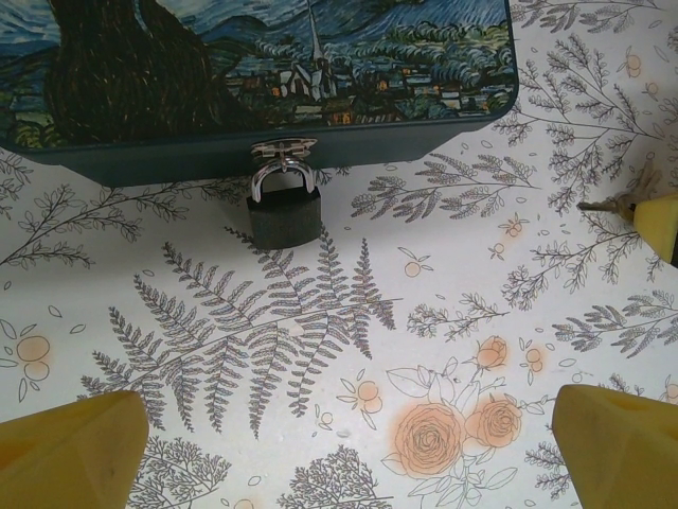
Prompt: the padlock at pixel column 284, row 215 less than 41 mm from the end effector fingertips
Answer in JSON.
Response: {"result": false}

